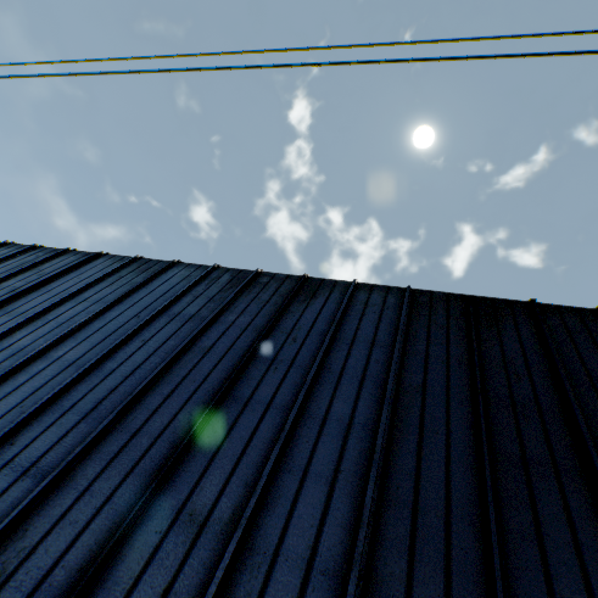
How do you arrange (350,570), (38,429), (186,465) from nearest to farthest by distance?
(350,570) < (186,465) < (38,429)

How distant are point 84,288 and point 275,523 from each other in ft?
29.0

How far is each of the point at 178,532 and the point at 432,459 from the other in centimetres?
360

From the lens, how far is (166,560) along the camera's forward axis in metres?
4.56

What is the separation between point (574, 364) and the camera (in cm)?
742

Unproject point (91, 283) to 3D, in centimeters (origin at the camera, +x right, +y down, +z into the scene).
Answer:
(-590, -42, 1113)

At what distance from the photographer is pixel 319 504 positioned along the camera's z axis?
5.10 meters

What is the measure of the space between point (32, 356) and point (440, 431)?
805cm

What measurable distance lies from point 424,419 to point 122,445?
15.8 feet

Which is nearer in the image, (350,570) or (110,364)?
(350,570)

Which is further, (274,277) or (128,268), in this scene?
(128,268)

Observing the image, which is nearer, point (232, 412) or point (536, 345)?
point (232, 412)

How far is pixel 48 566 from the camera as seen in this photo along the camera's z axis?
454cm

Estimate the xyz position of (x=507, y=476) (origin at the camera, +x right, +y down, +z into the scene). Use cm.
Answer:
(289, 248, 538)

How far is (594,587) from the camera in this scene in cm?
417

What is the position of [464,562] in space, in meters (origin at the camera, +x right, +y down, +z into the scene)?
(1.90, 3.03, 4.44)

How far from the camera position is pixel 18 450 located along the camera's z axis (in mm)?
6065

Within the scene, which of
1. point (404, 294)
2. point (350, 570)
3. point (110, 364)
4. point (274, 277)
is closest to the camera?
point (350, 570)

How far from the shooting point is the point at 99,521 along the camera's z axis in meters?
5.00

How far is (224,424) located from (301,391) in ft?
4.63

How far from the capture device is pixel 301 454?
19.1 ft

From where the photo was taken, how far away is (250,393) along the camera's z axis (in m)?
7.01

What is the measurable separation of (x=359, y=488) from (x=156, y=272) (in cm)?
871
